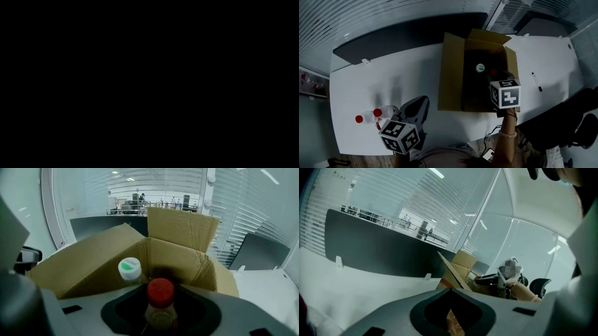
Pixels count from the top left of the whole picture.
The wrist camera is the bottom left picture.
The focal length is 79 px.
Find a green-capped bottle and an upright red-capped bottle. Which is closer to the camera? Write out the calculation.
Green-capped bottle: at (128, 270), depth ≈ 10.4 cm
Upright red-capped bottle: at (160, 303), depth ≈ 8.2 cm
Comparison: 8.2 < 10.4
Closer: upright red-capped bottle
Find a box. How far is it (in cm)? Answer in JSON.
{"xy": [91, 260], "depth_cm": 12.6}
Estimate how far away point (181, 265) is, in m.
0.23
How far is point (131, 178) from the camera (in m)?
0.30
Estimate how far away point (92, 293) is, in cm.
11.2
